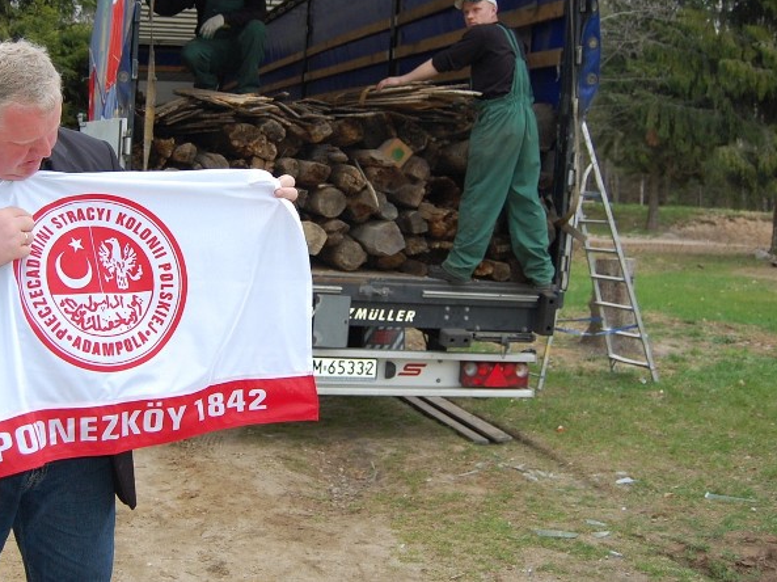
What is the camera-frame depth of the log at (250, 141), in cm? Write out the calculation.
Edge pixels: (223, 139), (276, 145)
Physical size parallel to the image plane ≈ 32.0 cm
Size in pixels = √((276 - 223)² + (145 - 139)²) = 53 px
Focal length ≈ 940 px
Depth = focal length × physical size / size in pixels = 940 × 32.0 / 53 = 567.5 cm
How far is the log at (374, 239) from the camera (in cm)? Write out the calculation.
Edge pixels: (352, 235), (403, 235)
Physical size parallel to the image plane ≈ 31.5 cm
Size in pixels = 403 - 352 = 51 px
Depth = focal length × physical size / size in pixels = 940 × 31.5 / 51 = 580.6 cm
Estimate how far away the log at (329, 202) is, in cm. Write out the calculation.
Edge pixels: (307, 202), (347, 202)
Physical size parallel to the image plane ≈ 24.5 cm
Size in pixels = 347 - 307 = 40 px
Depth = focal length × physical size / size in pixels = 940 × 24.5 / 40 = 575.8 cm
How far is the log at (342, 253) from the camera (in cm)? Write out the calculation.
Edge pixels: (329, 266), (360, 244)
Physical size parallel to the image plane ≈ 23.3 cm
Size in pixels = √((360 - 329)² + (266 - 244)²) = 38 px
Depth = focal length × physical size / size in pixels = 940 × 23.3 / 38 = 576.4 cm
